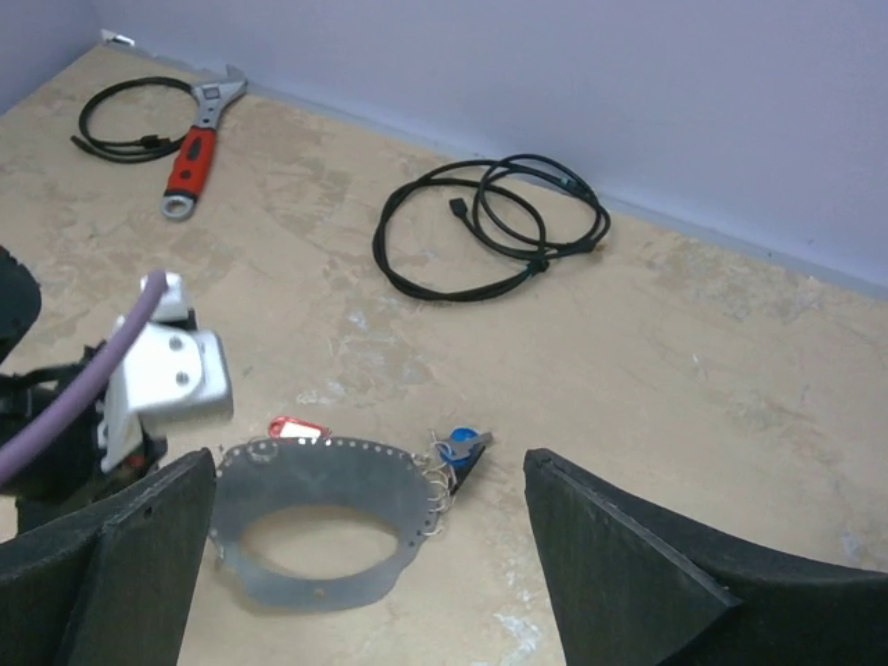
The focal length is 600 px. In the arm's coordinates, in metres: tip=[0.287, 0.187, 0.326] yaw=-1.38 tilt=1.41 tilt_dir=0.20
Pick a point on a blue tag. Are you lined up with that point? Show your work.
Blue tag: at (458, 444)
Spot straight below the gripper: (388, 640)
Gap right in the image ≈ 0.055 m
Gap up in the image ≈ 0.134 m
Image right, in the arm's axes = (cos(yaw), sin(yaw)) = (cos(-1.38), sin(-1.38)) = (0.190, -0.982)
Image up, in the arm's axes = (-sin(yaw), cos(yaw)) = (0.982, 0.190)
Move = gap right * image right + gap up * image up = 0.055 * (0.190, -0.982) + 0.134 * (0.982, 0.190) = (0.142, -0.029) m
New position = tip + move = (0.287, 0.187) + (0.142, -0.029) = (0.429, 0.158) m
Length of the move = sqrt(0.142^2 + (-0.029)^2) = 0.145 m
Lined up (within 0.02 m)? 0.145 >= 0.02, so no
